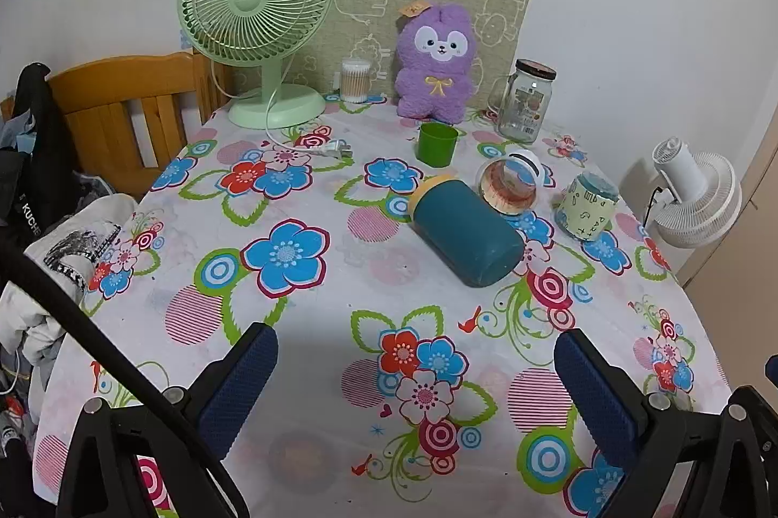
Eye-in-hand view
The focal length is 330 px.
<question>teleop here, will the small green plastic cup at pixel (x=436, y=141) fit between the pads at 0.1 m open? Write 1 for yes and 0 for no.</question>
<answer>1</answer>
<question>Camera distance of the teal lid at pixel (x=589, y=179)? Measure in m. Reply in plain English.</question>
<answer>From the lens, the teal lid at pixel (x=589, y=179) is about 0.354 m away.</answer>
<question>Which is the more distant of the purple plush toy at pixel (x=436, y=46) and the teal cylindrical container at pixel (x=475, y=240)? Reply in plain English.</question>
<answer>Depth comparison of the purple plush toy at pixel (x=436, y=46) and the teal cylindrical container at pixel (x=475, y=240): the farther is the purple plush toy.</answer>
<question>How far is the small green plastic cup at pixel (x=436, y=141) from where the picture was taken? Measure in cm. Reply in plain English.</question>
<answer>The z-distance from the camera to the small green plastic cup at pixel (x=436, y=141) is 42.3 cm.</answer>
